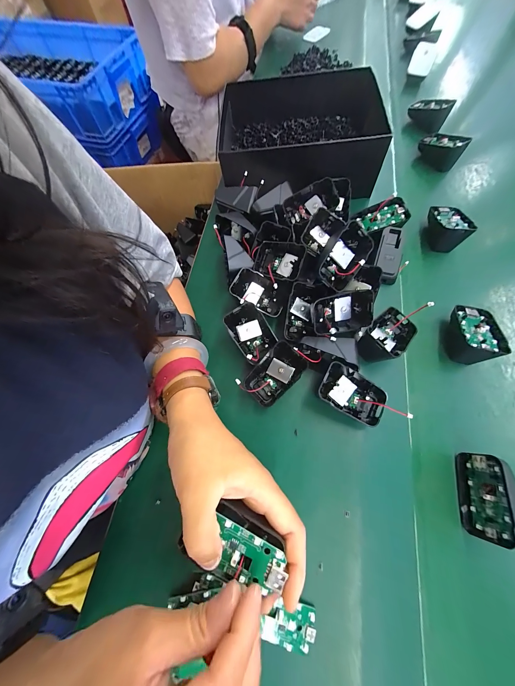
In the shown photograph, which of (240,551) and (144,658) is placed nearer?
(144,658)

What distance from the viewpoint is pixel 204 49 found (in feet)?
1.647

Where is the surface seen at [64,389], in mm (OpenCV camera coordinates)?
(-114, 28, 141)

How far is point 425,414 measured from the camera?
10.83 inches

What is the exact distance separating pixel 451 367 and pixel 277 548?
0.276 m

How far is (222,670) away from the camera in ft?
0.377

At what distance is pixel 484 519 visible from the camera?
218 millimetres

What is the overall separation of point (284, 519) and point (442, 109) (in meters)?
0.662

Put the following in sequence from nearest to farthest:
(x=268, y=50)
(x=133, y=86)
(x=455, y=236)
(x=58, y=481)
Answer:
(x=58, y=481)
(x=455, y=236)
(x=268, y=50)
(x=133, y=86)

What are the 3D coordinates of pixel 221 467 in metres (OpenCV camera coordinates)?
(-0.025, 0.085, 0.163)

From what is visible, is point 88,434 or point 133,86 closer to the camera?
point 88,434

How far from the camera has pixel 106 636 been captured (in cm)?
13.1

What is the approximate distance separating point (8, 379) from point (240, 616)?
0.175m

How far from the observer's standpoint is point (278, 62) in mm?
649

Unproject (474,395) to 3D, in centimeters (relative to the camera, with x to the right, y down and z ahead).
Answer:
(25.1, 6.0, 27.7)

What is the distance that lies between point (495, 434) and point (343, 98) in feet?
1.739

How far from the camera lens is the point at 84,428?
6.25 inches

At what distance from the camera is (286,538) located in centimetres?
16.1

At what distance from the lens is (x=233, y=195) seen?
362 millimetres

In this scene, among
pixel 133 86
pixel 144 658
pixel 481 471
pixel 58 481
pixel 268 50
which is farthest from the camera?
pixel 133 86

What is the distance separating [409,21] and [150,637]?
115.1cm

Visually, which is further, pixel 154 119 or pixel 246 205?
pixel 154 119

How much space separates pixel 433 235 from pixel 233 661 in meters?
0.481
